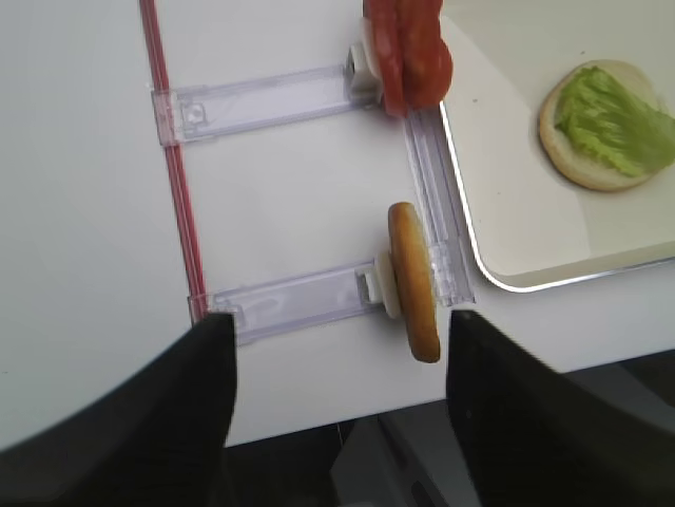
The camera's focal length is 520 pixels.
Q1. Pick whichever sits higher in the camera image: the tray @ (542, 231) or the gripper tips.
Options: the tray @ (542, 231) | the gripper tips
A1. the tray @ (542, 231)

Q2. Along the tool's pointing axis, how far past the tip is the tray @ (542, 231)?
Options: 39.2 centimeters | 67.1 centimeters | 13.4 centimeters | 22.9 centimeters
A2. 22.9 centimeters

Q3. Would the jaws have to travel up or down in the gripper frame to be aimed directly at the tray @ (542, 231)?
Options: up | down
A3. down

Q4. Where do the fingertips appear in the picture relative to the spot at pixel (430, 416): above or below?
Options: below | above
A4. above

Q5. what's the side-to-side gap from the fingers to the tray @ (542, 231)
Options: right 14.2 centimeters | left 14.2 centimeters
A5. right 14.2 centimeters

